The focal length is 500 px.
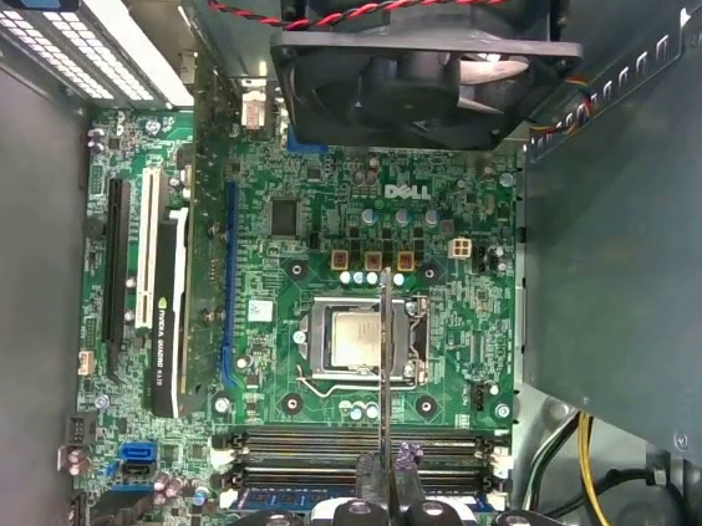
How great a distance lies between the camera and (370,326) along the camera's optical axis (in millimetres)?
273

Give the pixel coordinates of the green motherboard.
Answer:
(270, 269)

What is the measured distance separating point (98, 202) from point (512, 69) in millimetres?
228

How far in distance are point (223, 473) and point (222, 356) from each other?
0.061 metres

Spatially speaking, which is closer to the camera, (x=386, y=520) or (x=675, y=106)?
(x=386, y=520)

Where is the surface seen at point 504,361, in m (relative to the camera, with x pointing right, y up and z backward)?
(0.088, -0.056, -0.279)

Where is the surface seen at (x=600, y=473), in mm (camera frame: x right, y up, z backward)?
(149, -125, -285)

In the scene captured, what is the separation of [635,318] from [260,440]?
19.5 cm

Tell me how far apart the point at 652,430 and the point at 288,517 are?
132 mm

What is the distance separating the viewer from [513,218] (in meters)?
0.285

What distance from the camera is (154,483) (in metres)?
0.258

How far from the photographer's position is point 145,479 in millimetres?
263

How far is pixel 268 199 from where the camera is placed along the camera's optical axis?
283 mm

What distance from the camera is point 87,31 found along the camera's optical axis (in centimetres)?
20.2

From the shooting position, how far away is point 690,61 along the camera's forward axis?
155mm

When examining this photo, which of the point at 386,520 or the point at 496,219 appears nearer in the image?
the point at 386,520

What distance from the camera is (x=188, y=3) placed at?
0.180 metres

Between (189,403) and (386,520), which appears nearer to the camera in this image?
(386,520)
